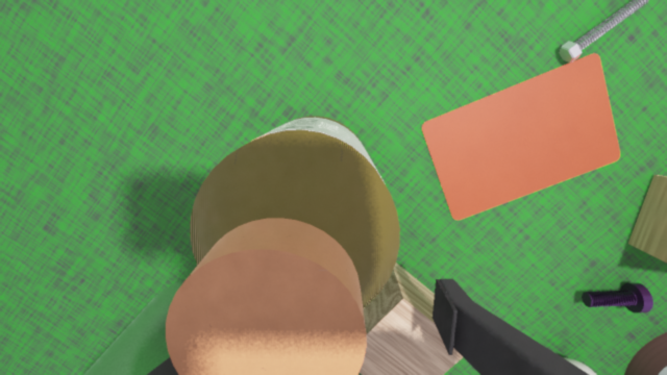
Question: Which of the bolt at (575, 47) or the cube at (403, 330) is nearest the gripper's fingertips?
Answer: the cube

Question: The card at (523, 138) is the target. How far do I shift sideways and vertically to align?
Answer: right: 3.3 inches, up: 2.3 inches

Question: State whether the bottle at (280, 266) appears left or right of the gripper.
Answer: left

Question: If the gripper were to line up with the bolt at (622, 297), would it shift left or right?
Answer: right

Question: From the wrist camera, does the point at (439, 14) show up left or right of the gripper?
Answer: right

Question: For alignment with the point at (47, 176), would you move the gripper left or right?
Answer: left

Question: Looking at this frame, how far are the fingertips from the point at (368, 147)?
Answer: 2.9 inches

